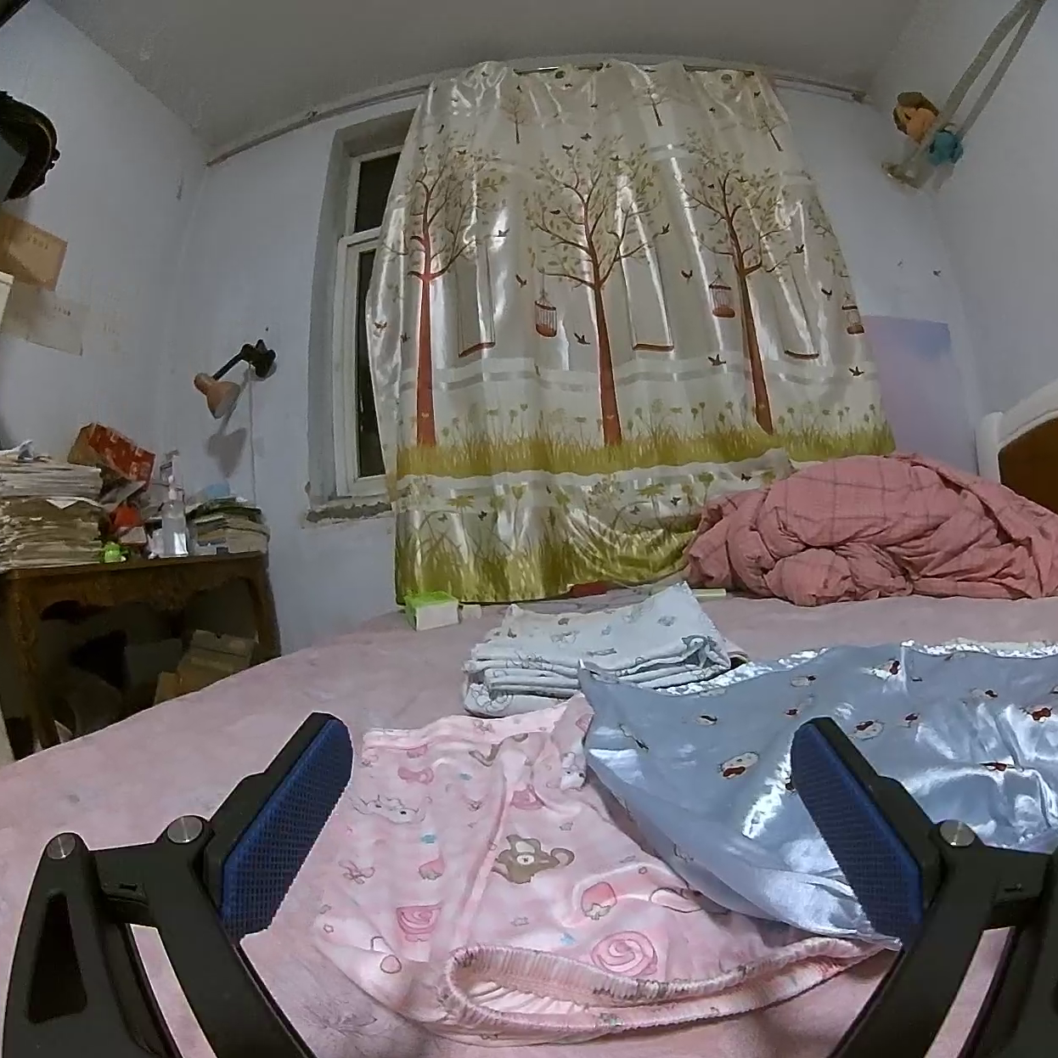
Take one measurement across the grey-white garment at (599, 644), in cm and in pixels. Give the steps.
Actual size ≈ 27.7 cm
Endpoints: (464, 668), (714, 625)
Apparent size = √((714 - 464)² + (668 - 625)²) = 254 px
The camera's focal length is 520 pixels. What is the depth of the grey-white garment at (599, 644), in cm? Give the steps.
Distance = focal length · actual size / apparent size = 520 · 27.7 / 254 = 56.7 cm
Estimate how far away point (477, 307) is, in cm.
124.4
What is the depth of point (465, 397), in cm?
126.9
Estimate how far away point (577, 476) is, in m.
1.36
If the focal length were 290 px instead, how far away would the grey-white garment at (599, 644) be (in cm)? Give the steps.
Distance = focal length · actual size / apparent size = 290 · 27.7 / 254 = 31.6 cm
